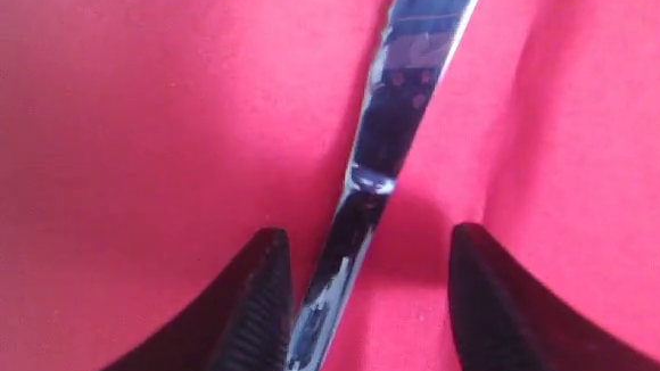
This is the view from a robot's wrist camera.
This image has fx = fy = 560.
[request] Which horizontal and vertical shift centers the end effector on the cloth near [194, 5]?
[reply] Left 36 millimeters, up 54 millimeters.
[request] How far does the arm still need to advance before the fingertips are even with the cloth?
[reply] 15 millimeters.
